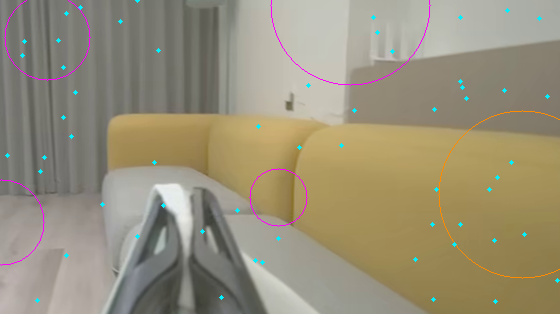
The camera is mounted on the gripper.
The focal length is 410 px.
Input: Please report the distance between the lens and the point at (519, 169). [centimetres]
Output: 79.4 centimeters
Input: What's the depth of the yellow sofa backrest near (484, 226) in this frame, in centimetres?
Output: 81.1 centimeters
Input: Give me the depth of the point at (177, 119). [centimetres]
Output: 261.2 centimeters
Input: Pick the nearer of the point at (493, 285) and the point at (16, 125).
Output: the point at (493, 285)
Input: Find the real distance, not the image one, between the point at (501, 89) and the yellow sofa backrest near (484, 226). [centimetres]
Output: 49.9 centimeters
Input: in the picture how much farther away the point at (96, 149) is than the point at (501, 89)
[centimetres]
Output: 199.3 centimeters
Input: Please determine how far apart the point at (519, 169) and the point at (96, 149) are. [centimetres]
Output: 303.1 centimeters
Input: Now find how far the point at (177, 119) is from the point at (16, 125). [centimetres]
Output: 141.7 centimeters
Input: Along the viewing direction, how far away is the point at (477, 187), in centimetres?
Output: 84.1 centimeters
